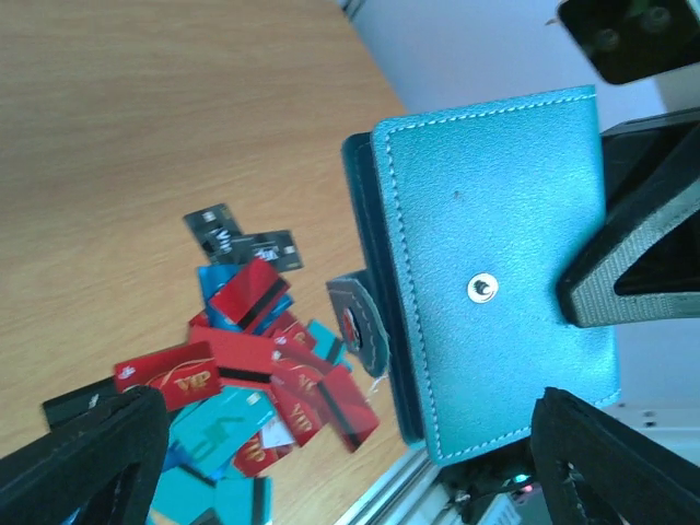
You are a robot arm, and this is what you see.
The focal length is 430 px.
With the card holder near [479, 199] and the glossy blue VIP card near [226, 420] compared, the object at the greater distance from the fingertips is the glossy blue VIP card.
Along the image's vertical axis, the red card near [183, 371] is displaced from the card holder near [479, 199] in this direction: down.
Centring the red card near [183, 371] horizontally in the photo means moving it to the right.
